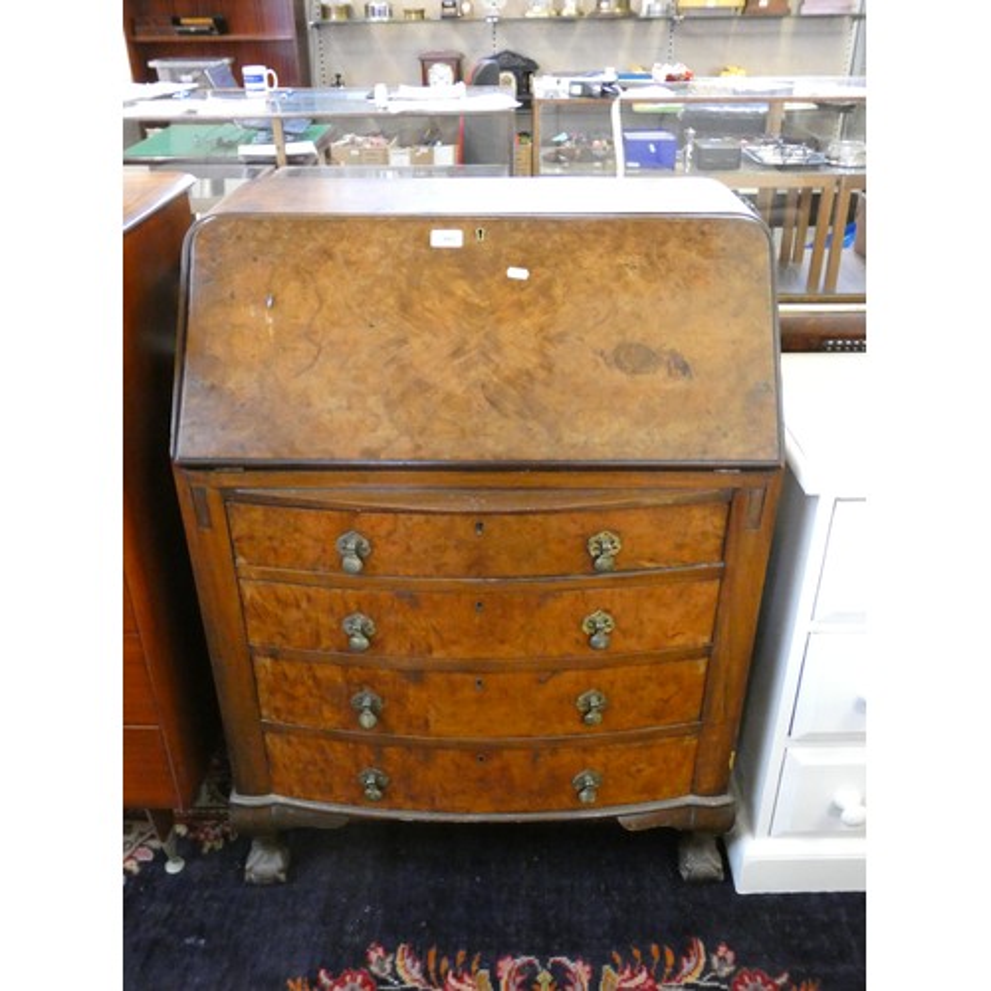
> Find the depth of point <361, 619>. (in m)
Maybe 1.86 metres.
> i need the depth for the burr walnut writing bureau
(in m)
Close to 1.76 metres.
> Is it more than 1.3 metres from the camera to the bureau bottom drawer seen at <480, 775>? (yes/no)
Yes.
> distance from camera to the glass display case seen at <330, 127> in m?
Somewhere near 3.44 metres.
> I want to know how far the bureau top drawer seen at <478, 534> is from the camera. (in m)
Maybe 1.79 metres.
> Checking: how far is point <825, 783> from my camera right now in m?
2.02 metres, roughly.
> Say the depth of the white chest of drawers. (in m)
Somewhere near 1.90 metres.
